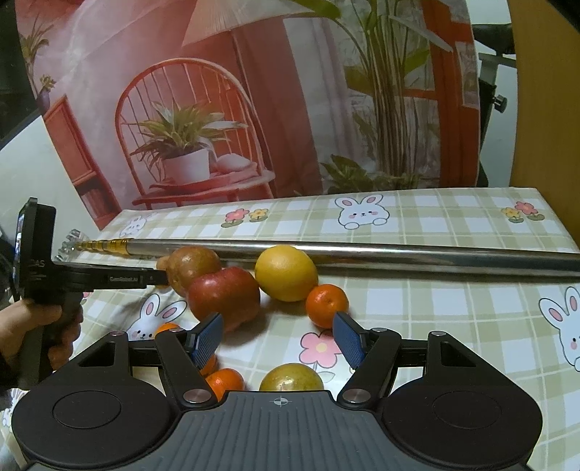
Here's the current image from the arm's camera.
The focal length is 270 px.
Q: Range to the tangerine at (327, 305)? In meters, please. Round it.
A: 0.23 meters
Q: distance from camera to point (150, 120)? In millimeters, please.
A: 574 millimeters
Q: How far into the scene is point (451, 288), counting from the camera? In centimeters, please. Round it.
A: 23 centimeters
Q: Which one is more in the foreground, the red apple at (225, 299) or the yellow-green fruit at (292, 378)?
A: the yellow-green fruit
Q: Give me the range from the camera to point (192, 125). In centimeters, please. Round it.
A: 57 centimeters
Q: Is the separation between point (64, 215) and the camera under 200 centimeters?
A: yep
